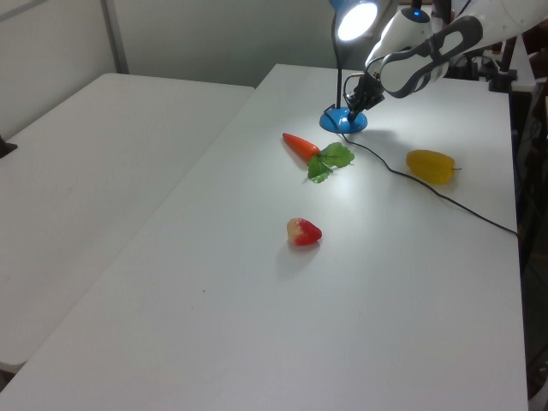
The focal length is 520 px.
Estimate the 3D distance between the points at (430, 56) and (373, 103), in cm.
35.4
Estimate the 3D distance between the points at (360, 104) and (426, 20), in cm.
29.1
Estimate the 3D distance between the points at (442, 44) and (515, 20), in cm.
13.8
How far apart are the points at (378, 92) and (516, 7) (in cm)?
42.5
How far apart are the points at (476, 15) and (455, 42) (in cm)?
6.0
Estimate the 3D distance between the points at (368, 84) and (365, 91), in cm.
2.4
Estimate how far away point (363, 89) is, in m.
1.35
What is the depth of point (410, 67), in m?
1.11
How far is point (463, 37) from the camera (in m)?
1.02
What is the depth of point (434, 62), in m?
1.08
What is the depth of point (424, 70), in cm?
110.0
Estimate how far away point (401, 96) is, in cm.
117.0
